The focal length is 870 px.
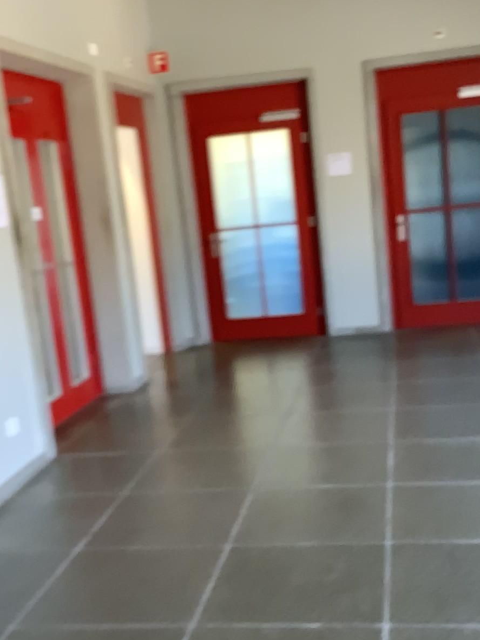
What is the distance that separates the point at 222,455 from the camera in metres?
4.97

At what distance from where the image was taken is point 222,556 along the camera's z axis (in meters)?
3.62

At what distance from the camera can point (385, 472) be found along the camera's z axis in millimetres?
4418

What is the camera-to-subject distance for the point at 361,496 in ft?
13.6

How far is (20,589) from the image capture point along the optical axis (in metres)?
3.51

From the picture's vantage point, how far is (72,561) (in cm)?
372

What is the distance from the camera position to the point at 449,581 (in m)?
3.21
